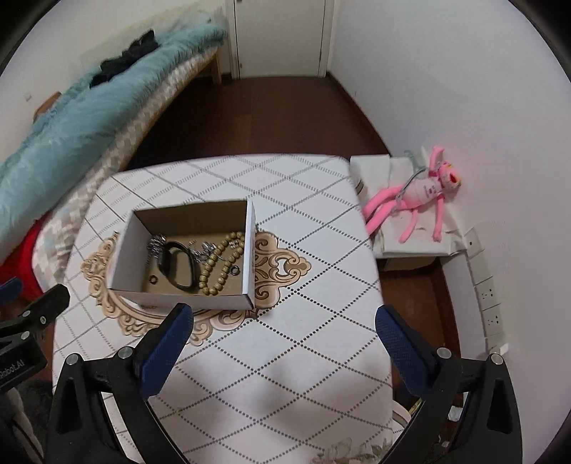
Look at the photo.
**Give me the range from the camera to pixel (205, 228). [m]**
0.307 metres

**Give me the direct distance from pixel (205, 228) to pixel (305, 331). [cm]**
19.8 centimetres

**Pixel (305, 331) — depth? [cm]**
25.7 centimetres

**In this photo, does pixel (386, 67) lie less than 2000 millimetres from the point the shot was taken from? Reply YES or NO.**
YES

